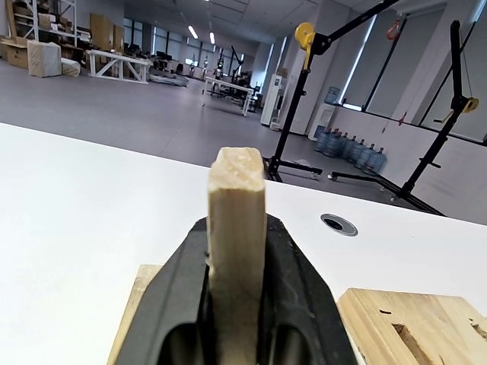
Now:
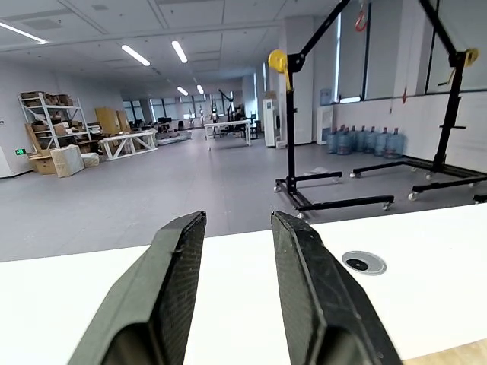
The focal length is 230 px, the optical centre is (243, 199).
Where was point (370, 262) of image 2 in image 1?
[345, 226]
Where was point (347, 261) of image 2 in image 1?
[325, 220]
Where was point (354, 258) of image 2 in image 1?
[332, 219]
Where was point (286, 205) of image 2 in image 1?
hidden
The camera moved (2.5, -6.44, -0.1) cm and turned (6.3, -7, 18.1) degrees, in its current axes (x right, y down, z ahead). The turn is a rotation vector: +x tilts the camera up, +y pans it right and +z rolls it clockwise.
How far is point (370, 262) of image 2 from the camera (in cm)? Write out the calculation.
In image 1: (345, 226)
Lens distortion: small
Without the rotation = (345, 226) rotated by (-6.3, 7, -18.1) degrees = (390, 214)
Parallax in y = 214 − 262 = -48 px
Pixels from centre = 214 − 199 = 15 px
Depth = (focal length × move down − pixels from centre × move ahead) ÷ parallax = (230 × (-6.44) − 15 × (-0.1)) ÷ (-48) = (-1481.2 − (-1.5)) ÷ (-48) = -1479.7 ÷ (-48) = 30.8 cm
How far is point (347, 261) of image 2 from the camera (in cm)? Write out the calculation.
In image 1: (325, 220)
Lens distortion: small
Without the rotation = (325, 220) rotated by (-6.3, 7, -18.1) degrees = (366, 214)
Parallax in y = 214 − 261 = -47 px
Pixels from centre = 214 − 199 = 15 px
Depth = (focal length × move down − pixels from centre × move ahead) ÷ parallax = (230 × (-6.44) − 15 × (-0.1)) ÷ (-47) = (-1481.2 − (-1.5)) ÷ (-47) = -1479.7 ÷ (-47) = 31.5 cm
